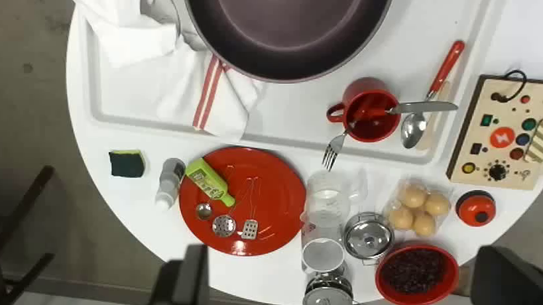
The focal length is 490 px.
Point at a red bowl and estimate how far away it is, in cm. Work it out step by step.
Pixel: (404, 299)
Opposite edges: (376, 275), (457, 275)
Span in the image = 457 − 376 = 81 px
Real span ≈ 15.5 cm
Depth = focal length × real span / span in the image = 490 × 15.5 / 81 = 93.8 cm
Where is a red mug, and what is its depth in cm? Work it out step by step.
Pixel: (368, 100)
Opposite edges: (348, 135), (387, 89)
Span in the image = √((387 − 348)² + (135 − 89)²) = 60 px
Real span ≈ 9.2 cm
Depth = focal length × real span / span in the image = 490 × 9.2 / 60 = 75.1 cm
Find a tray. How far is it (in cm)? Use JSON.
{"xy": [448, 2], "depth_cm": 75.1}
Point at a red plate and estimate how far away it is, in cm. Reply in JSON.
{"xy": [265, 184], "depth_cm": 93.5}
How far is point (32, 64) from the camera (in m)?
1.648
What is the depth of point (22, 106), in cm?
173.7
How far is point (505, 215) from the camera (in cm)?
93.5
